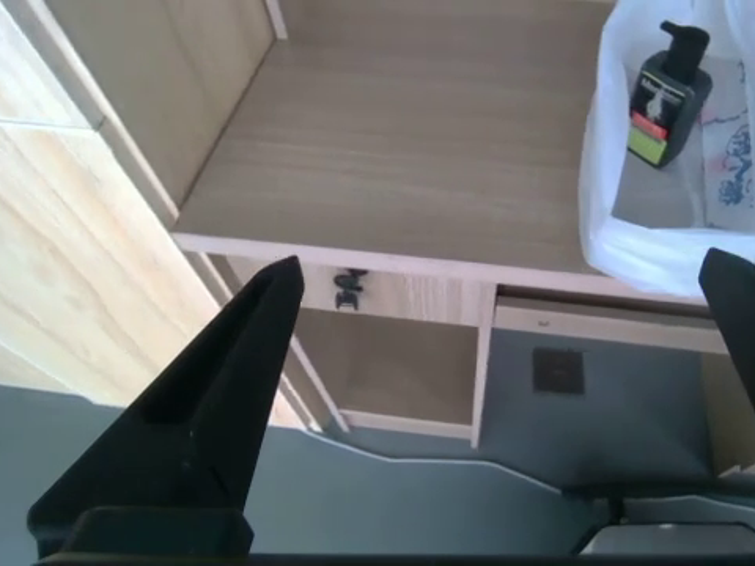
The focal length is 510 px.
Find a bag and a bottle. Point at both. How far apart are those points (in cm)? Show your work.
Bag: at (725, 202), depth ≈ 50.3 cm
Bottle: at (673, 87), depth ≈ 46.7 cm
Gap in the image plane ≈ 12.0 cm
Depth gap = 50.3 - 46.7 = 3.6 cm
Straight-line distance = sqrt(gap in the image plane^2 + depth gap^2) = sqrt(12.0^2 + 3.6^2) = 12.5 cm
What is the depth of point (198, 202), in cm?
50.4
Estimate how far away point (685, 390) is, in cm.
114.7
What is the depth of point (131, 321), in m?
0.69
